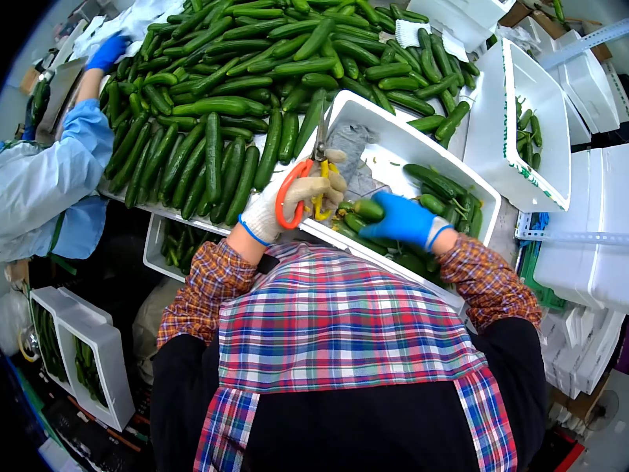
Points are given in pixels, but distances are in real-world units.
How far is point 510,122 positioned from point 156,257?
1343 mm

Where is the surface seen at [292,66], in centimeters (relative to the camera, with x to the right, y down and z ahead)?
(-5.4, -34.4, 40.5)

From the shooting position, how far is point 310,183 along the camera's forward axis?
1.015 ft

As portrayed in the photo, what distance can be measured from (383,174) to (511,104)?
0.367 m

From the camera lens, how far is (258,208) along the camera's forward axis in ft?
1.083

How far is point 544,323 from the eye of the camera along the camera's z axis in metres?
0.815

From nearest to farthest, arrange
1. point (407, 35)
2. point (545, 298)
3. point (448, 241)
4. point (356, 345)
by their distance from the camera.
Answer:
point (356, 345), point (448, 241), point (407, 35), point (545, 298)

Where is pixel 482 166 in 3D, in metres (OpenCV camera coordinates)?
(0.397, -0.169, 0.459)

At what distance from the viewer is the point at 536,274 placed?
0.491 metres

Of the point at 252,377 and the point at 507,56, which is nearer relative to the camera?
the point at 252,377

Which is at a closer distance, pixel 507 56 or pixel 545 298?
pixel 507 56

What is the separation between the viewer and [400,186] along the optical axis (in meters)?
0.512

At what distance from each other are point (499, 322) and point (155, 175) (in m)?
0.712

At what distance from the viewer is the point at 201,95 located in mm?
432

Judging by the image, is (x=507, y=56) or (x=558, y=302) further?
(x=558, y=302)

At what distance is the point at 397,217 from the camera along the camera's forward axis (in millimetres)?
392

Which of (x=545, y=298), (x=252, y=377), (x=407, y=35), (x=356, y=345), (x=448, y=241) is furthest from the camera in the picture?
(x=545, y=298)

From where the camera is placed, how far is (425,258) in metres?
0.449

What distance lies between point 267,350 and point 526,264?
0.756 m

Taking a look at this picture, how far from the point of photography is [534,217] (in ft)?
1.678

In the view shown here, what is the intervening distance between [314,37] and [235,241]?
448 mm

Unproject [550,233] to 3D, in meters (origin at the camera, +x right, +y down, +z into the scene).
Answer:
(0.661, -0.009, 0.435)

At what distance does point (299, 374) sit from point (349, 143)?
400 millimetres
